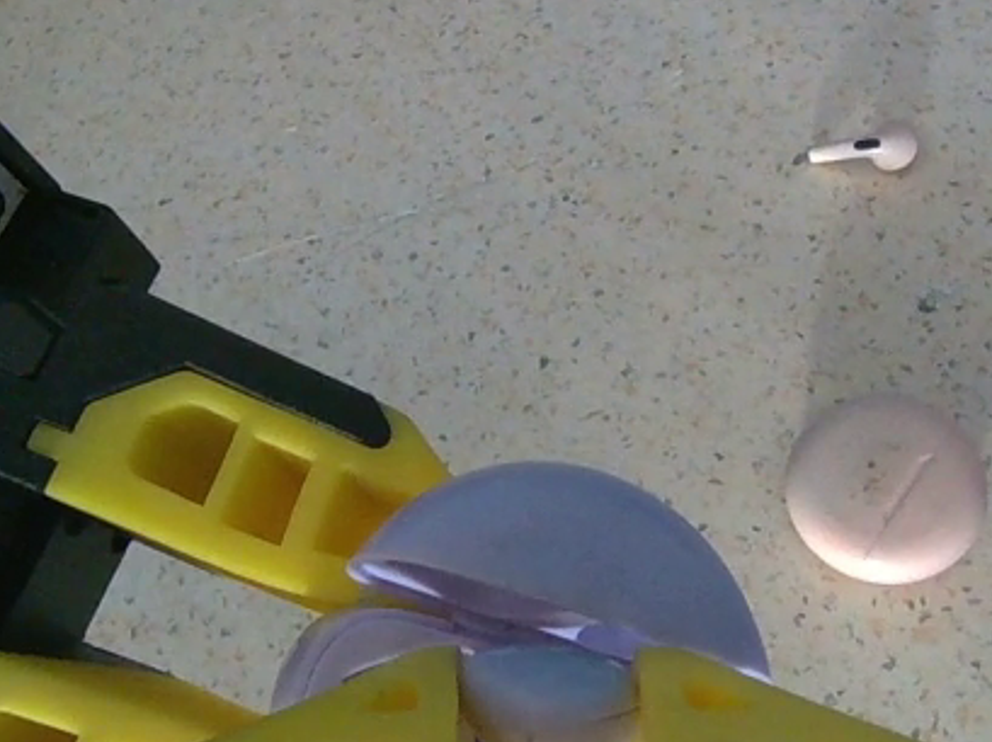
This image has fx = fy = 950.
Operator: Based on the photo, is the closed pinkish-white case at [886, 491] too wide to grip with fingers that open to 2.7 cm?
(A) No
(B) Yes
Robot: B
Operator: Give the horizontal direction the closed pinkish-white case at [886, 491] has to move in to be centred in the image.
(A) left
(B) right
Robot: A
